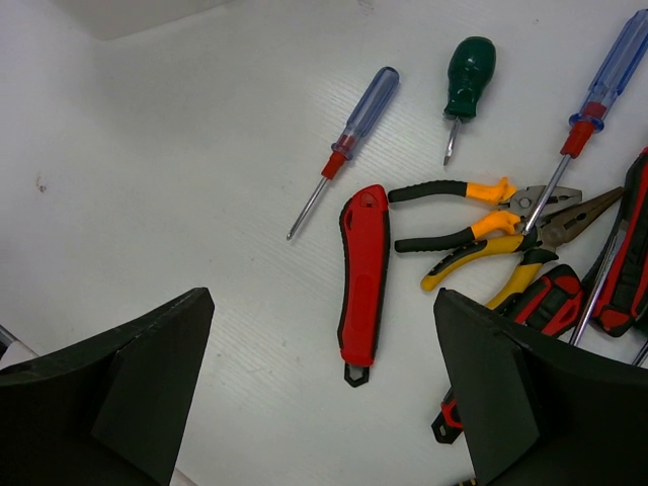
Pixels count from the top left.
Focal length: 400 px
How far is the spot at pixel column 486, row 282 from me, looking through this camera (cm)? 30.8 cm.
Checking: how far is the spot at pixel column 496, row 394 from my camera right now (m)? 0.094 m.
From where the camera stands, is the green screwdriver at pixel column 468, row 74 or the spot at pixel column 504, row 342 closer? The spot at pixel column 504, row 342.
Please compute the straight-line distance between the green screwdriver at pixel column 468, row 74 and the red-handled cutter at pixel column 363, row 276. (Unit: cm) 17.0 cm.
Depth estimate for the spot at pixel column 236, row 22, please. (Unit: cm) 36.2 cm.
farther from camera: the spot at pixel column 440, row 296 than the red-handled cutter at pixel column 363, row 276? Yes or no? No.
